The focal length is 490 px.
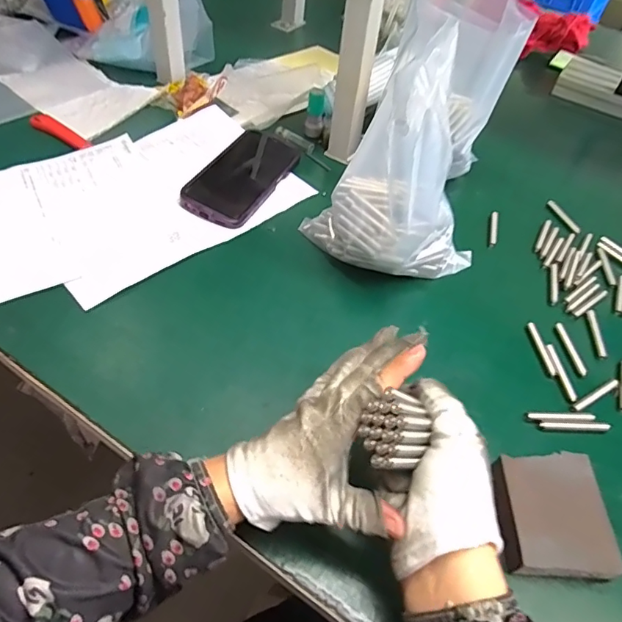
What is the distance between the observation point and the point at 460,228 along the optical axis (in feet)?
1.87

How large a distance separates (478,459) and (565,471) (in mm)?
110

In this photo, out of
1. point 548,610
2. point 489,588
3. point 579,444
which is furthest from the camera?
point 579,444

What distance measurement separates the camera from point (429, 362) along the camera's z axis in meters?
0.45

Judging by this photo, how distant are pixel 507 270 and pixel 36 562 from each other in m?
0.48

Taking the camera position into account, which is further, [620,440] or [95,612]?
[620,440]

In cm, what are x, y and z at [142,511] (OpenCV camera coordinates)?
(-9.6, 11.5, 28.3)

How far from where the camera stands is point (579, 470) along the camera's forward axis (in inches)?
14.19

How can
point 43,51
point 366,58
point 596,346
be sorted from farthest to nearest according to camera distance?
point 43,51 > point 366,58 > point 596,346

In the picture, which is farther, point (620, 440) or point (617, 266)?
point (617, 266)

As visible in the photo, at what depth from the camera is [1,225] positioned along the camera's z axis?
503 mm

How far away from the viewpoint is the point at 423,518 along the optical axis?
0.902 ft

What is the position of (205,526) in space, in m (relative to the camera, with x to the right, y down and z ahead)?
(-0.061, 0.123, 0.282)

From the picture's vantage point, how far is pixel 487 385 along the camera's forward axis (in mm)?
437

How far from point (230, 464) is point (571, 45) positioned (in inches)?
40.08

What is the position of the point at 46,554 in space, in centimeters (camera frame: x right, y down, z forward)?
(-14.4, 13.2, 26.8)

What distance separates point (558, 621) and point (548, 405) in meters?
0.16

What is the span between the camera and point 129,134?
626mm

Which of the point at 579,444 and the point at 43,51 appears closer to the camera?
the point at 579,444

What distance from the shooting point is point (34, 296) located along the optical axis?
45.4cm

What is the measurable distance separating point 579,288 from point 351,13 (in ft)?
1.23

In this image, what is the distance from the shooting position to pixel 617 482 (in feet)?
1.28

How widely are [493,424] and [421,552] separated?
17.1 cm
